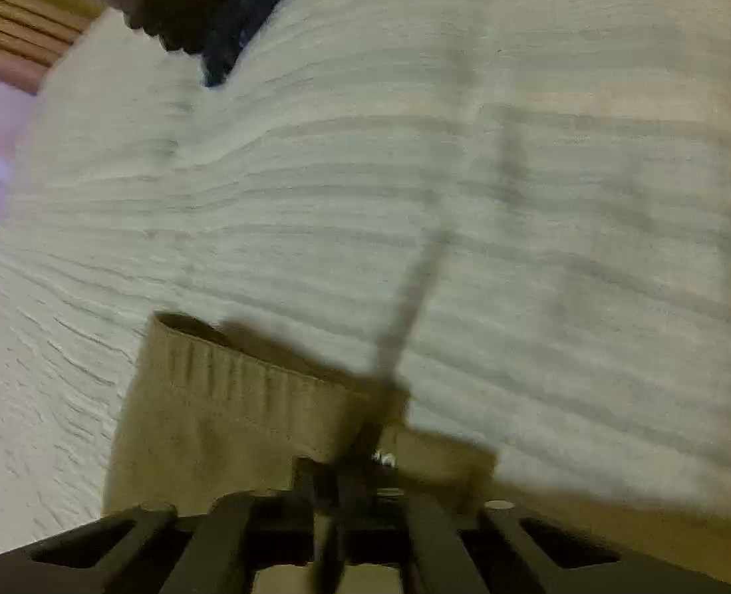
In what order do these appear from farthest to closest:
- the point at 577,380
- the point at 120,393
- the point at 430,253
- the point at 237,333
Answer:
the point at 120,393, the point at 237,333, the point at 430,253, the point at 577,380

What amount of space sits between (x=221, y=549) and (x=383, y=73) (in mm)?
197

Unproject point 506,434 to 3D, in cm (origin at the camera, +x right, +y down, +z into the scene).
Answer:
(4.2, 4.0, 13.8)

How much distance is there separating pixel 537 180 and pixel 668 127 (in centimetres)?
4.8

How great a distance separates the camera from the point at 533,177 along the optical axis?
0.499ft

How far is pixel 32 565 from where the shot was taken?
5.4 centimetres

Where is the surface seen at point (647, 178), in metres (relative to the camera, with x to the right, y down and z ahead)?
(0.084, -0.037, 0.127)

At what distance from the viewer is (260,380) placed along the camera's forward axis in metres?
0.162

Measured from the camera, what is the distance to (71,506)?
36.0cm

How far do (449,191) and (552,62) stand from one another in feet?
0.205

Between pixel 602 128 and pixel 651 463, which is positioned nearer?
pixel 651 463

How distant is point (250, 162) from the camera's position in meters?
0.266

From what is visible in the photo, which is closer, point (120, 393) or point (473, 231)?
point (473, 231)

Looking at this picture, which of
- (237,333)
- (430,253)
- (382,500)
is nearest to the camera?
(382,500)

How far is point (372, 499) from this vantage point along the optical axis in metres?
0.099

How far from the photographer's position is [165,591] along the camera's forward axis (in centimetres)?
5.5

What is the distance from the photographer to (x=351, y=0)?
230 millimetres

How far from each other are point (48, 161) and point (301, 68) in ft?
1.917

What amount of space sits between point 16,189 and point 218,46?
2.317 feet

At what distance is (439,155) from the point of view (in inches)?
7.00

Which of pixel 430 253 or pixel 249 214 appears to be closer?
pixel 430 253

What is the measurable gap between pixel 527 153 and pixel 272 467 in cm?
13.4

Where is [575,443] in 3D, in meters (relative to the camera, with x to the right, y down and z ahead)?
(0.059, 0.039, 0.123)
